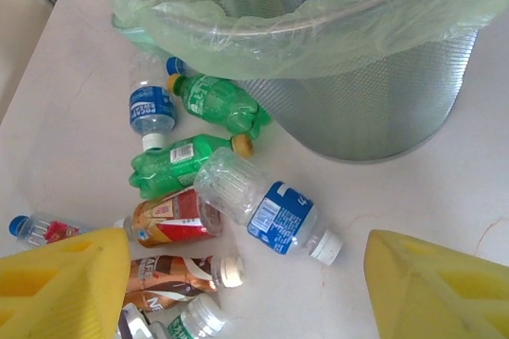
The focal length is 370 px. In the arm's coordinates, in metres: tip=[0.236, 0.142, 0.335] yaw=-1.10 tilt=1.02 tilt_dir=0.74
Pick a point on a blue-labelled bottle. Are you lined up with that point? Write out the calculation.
Blue-labelled bottle: at (268, 211)
Going straight down, the gripper lands at: (376, 297)
Error right in the image: about -0.083 m
Error up in the image: about 0.075 m
Image right, in the arm's axes = (cos(yaw), sin(yaw)) = (cos(-1.10), sin(-1.10)) = (0.454, -0.891)
Image up, in the arm's axes = (-sin(yaw), cos(yaw)) = (0.891, 0.454)
Move = error right * image right + error up * image up = -0.083 * (0.454, -0.891) + 0.075 * (0.891, 0.454) = (0.029, 0.108) m
Goal = tip + move = (0.236, 0.142) + (0.029, 0.108) = (0.265, 0.250) m
Length of the move = sqrt(0.029^2 + 0.108^2) = 0.112 m
Lined up (within 0.02 m)? 0.112 >= 0.02, so no
